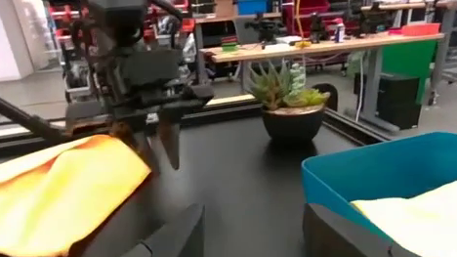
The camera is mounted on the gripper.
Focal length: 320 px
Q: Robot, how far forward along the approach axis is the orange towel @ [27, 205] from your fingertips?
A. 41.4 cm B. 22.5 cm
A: B.
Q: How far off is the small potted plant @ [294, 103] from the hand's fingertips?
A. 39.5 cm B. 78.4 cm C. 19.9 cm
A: A.
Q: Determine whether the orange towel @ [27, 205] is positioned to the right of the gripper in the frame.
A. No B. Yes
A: A.
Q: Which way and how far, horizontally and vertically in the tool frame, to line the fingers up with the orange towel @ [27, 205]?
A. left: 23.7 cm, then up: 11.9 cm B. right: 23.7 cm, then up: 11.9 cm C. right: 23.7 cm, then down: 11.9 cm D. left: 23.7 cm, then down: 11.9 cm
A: D.
